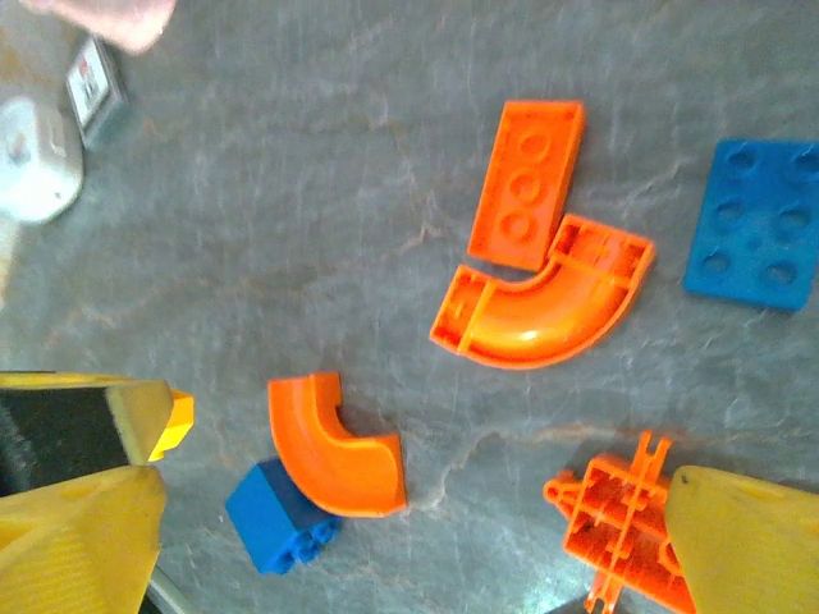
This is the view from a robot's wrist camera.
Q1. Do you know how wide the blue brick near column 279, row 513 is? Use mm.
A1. about 34 mm

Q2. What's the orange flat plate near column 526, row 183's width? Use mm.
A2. about 33 mm

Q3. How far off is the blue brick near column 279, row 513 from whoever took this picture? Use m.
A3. about 0.222 m

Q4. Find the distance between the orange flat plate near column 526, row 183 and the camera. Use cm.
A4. about 19.9 cm

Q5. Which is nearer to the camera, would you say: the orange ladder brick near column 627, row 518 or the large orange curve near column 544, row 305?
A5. the orange ladder brick

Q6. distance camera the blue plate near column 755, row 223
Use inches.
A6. about 5.8 in

